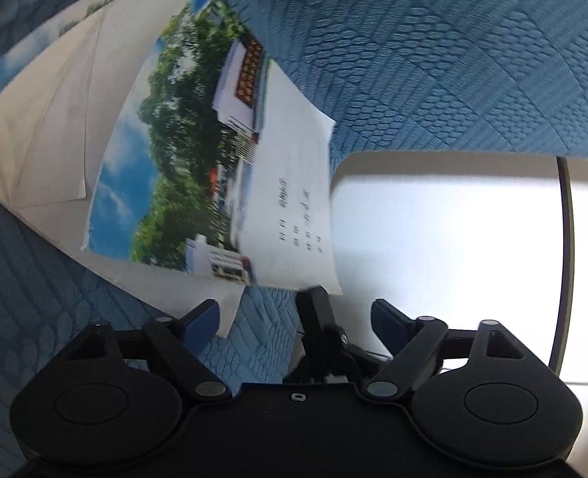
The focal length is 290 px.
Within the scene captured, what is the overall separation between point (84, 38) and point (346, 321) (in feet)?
1.382

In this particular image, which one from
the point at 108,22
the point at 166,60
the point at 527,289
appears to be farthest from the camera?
the point at 527,289

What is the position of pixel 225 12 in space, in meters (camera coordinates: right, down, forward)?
(-0.049, -0.160, 0.157)

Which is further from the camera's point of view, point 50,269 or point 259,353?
point 259,353

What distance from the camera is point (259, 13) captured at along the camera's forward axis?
0.186 meters

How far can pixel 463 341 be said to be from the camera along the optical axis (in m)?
0.084

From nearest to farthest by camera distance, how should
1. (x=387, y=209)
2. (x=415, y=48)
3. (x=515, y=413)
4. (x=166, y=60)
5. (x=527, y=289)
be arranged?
(x=515, y=413) → (x=166, y=60) → (x=415, y=48) → (x=527, y=289) → (x=387, y=209)

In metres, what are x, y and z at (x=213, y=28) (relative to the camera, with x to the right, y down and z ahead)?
(-0.054, -0.140, 0.153)

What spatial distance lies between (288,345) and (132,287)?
0.704 feet

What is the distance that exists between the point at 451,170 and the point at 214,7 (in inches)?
15.24

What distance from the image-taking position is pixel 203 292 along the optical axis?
0.608 ft

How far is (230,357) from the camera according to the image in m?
0.221

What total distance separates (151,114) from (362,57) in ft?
0.671

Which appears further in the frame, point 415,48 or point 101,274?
point 415,48

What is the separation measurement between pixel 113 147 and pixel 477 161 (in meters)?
0.458

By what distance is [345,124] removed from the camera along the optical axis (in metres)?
0.330

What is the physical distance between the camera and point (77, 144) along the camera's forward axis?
0.323ft

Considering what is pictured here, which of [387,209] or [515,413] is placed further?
[387,209]

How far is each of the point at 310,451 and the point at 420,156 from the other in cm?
45.6

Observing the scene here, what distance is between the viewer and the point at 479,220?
356 millimetres

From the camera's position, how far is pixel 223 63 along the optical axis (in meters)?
0.168

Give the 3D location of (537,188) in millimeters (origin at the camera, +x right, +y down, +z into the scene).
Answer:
(367, -74, 322)

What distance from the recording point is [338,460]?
4.1 cm
